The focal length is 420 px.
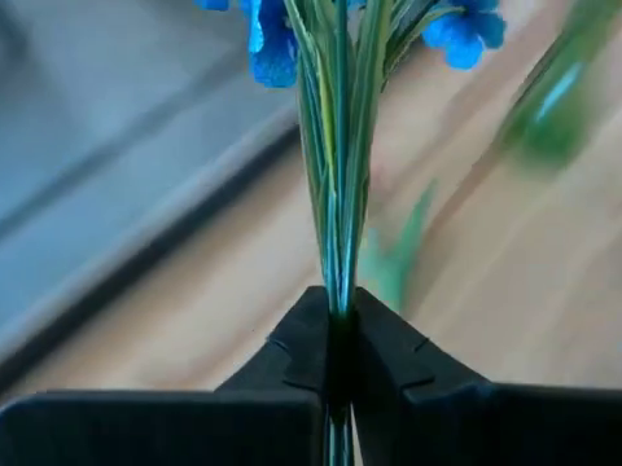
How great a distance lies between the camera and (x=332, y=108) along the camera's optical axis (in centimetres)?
9.8

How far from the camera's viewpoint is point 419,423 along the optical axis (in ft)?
0.181

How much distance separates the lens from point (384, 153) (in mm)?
371

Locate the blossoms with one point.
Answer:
(271, 33)

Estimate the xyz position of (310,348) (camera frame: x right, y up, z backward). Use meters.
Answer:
(0.000, -0.020, -0.071)

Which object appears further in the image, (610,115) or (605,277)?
(610,115)

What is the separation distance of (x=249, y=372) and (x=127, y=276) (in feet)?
0.937

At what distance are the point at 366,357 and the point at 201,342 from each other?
0.236 metres

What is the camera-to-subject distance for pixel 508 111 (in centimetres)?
34.7

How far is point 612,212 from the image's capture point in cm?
30.8

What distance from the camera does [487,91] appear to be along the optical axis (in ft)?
1.313

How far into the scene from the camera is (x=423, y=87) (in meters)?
0.415

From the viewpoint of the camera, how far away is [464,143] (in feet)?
1.200

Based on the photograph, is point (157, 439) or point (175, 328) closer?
point (157, 439)

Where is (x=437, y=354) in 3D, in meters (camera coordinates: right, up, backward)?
(0.021, -0.020, -0.071)

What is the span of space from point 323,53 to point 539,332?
0.798 feet

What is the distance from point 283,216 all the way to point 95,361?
0.575ft

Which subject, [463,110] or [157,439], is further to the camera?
[463,110]
